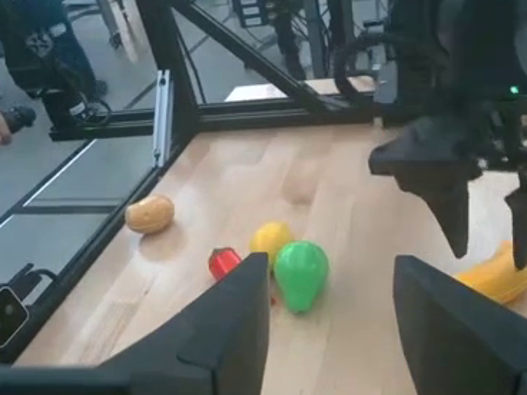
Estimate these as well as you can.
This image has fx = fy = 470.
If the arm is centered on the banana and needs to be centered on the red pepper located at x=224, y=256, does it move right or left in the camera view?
left
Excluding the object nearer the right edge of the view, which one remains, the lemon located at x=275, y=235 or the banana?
the lemon
